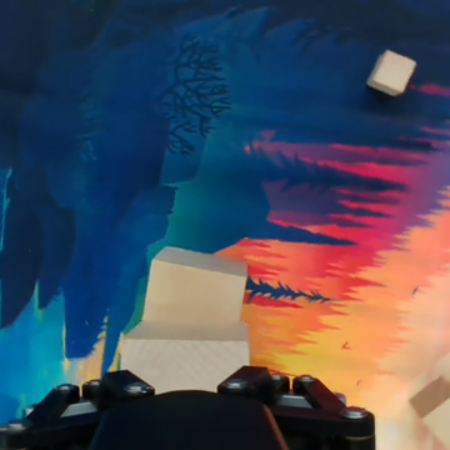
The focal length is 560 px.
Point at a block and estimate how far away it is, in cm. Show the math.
Position in the image: (394, 68)
Edge pixels: (375, 65), (407, 81)
Size in pixels = √((407 - 375)² + (81 - 65)²) = 36 px
Actual size ≈ 2.3 cm
Distance = focal length × actual size / size in pixels = 560 × 2.3 / 36 = 35.8 cm
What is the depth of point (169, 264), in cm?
34.4
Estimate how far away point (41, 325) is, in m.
0.419
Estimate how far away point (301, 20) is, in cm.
37.5
